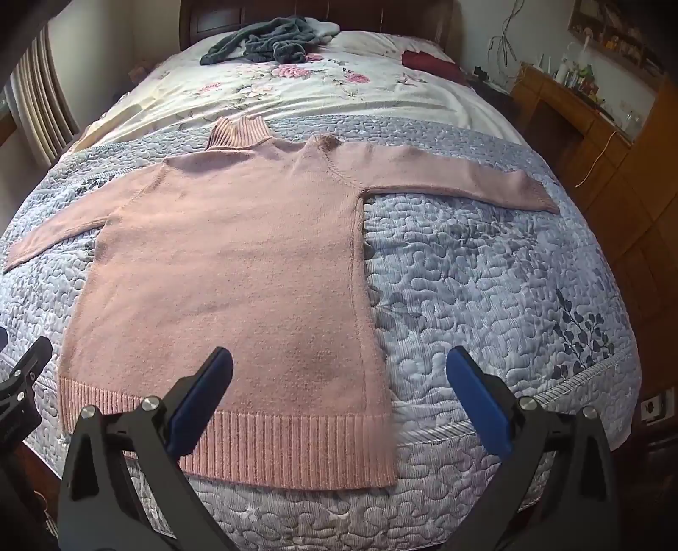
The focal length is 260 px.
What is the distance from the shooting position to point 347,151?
44.3 centimetres

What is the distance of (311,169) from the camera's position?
0.41m

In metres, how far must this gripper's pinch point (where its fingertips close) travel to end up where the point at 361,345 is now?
0.13

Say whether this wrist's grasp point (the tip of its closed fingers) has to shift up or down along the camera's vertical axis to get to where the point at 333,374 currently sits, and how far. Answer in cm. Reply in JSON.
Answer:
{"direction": "down", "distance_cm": 5.7}

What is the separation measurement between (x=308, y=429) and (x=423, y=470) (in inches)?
4.86

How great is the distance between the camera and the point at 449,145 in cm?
49.0

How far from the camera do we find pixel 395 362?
0.825ft

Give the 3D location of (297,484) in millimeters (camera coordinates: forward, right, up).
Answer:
(182, -39, -189)

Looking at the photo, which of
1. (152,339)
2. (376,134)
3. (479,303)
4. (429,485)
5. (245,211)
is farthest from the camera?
(376,134)

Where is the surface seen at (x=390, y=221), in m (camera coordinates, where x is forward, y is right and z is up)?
(0.340, 0.067, 0.076)

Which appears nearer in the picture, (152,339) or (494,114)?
(152,339)

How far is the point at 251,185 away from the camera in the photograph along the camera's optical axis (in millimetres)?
399

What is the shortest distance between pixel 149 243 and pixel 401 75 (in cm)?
99.5

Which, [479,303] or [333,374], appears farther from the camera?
[479,303]

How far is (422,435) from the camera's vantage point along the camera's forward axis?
0.21 meters

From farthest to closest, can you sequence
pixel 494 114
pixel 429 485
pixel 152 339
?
pixel 494 114, pixel 152 339, pixel 429 485

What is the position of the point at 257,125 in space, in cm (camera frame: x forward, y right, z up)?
(50.3, -18.9, 35.2)

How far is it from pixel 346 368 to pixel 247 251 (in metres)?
0.18

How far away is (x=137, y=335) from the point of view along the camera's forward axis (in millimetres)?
234

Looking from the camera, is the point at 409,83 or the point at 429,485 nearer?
the point at 429,485

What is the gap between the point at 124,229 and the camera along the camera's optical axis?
0.31m

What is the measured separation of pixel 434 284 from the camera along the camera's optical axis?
29.8 centimetres

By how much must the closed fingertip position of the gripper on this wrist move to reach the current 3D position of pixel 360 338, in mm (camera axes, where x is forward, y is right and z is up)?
(127, 19, -23)

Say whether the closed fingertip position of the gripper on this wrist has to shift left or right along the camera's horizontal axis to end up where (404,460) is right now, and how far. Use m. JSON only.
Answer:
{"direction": "right", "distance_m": 0.062}

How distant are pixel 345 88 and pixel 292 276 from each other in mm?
692

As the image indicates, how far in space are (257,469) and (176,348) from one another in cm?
15.3

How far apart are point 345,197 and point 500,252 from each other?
0.791 feet
